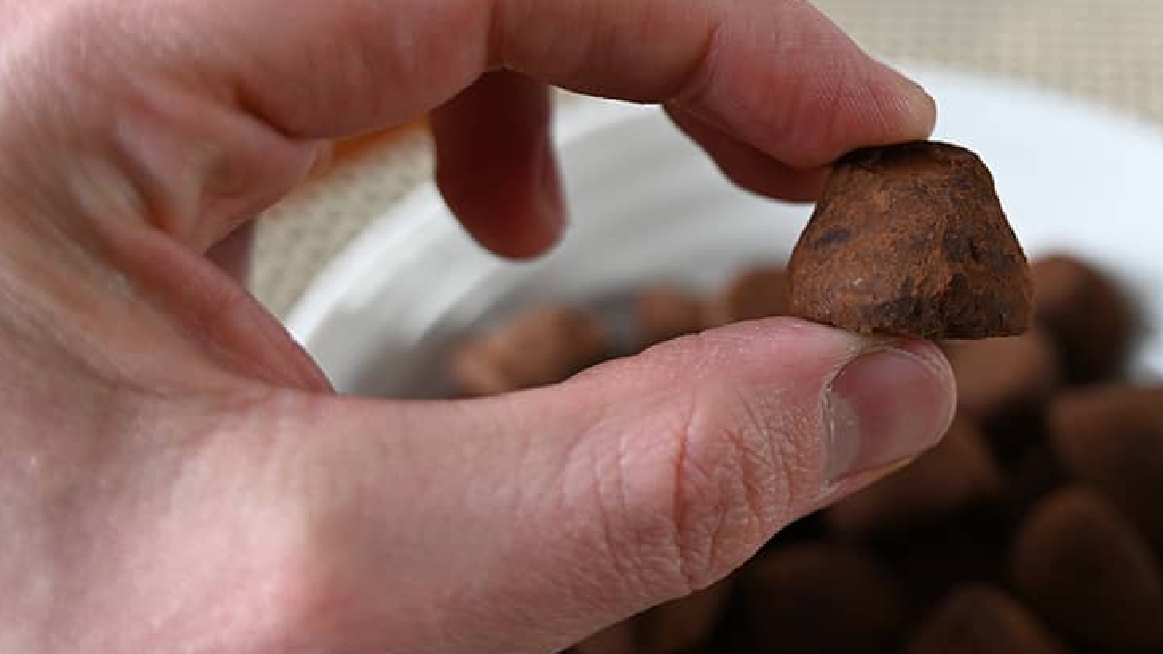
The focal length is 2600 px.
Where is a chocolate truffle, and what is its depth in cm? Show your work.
Position in the image: (911, 248)
Edges: (803, 232), (1026, 267)
Apparent span = √((1026 - 803)² + (267 - 232)²) = 226 px
True span ≈ 2.4 cm
Depth = focal length × true span / apparent span = 2600 × 2.4 / 226 = 27.6 cm
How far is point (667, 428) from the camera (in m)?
0.247
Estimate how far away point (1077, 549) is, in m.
0.345
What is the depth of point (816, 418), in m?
0.261
